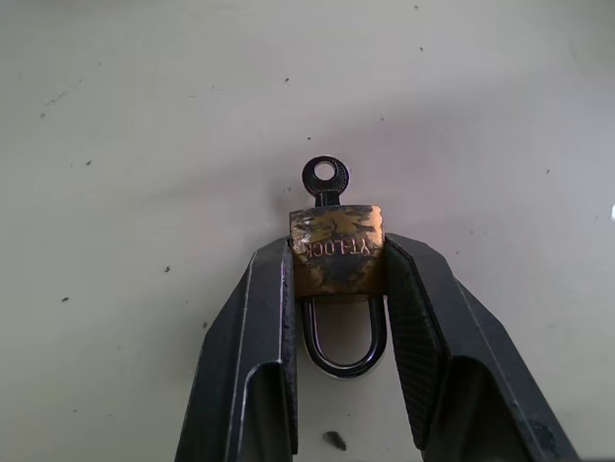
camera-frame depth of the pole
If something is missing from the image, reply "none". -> none
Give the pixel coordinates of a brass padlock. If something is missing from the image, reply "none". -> (336, 250)
